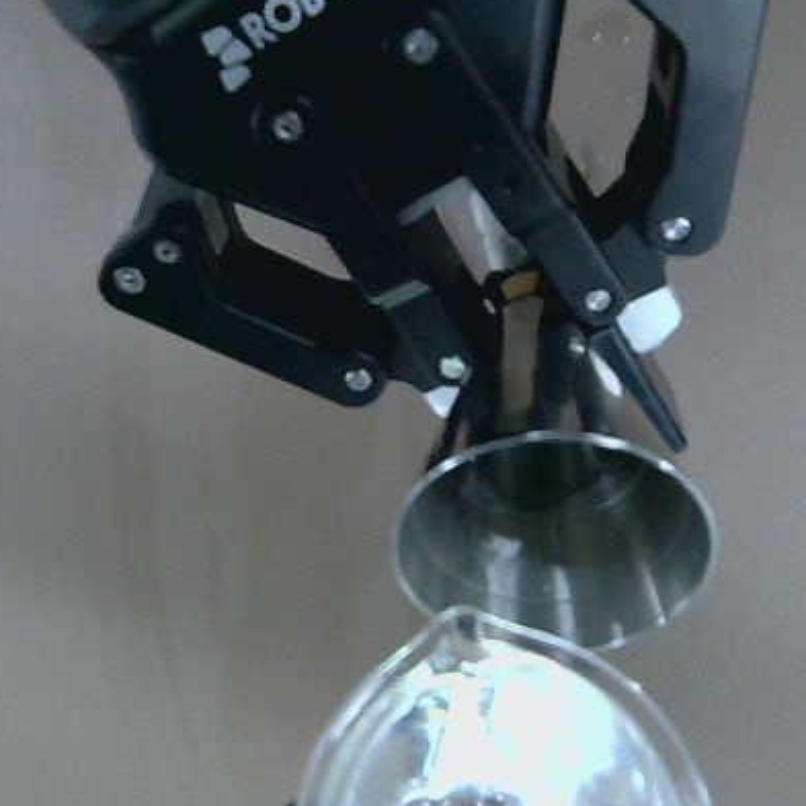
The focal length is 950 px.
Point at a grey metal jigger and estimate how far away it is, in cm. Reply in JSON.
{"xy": [544, 521], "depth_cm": 16.7}
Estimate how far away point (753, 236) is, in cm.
41.3
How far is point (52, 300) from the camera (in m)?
0.49
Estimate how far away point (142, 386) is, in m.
0.49
